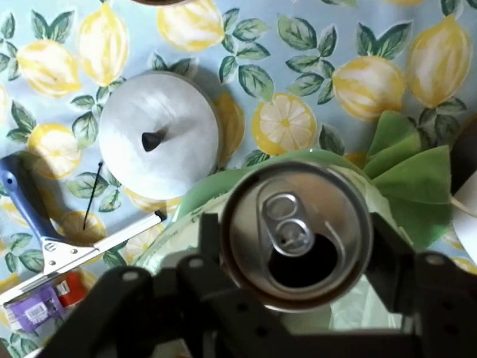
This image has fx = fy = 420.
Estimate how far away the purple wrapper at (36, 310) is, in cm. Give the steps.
Physical size ≈ 6.4 cm
Opposite edges: (17, 320), (58, 299)
Size in the image = √((58 - 17)² + (320 - 299)²) = 46 px
Distance = focal length × physical size / size in the image = 420 × 6.4 / 46 = 58.4 cm
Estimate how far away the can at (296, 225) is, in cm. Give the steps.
Physical size ≈ 5.2 cm
Opposite edges: (296, 161), (296, 311)
Size in the image = 311 - 161 = 150 px
Distance = focal length × physical size / size in the image = 420 × 5.2 / 150 = 14.6 cm
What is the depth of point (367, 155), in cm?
48.6
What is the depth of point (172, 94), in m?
0.488
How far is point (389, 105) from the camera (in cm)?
47.8
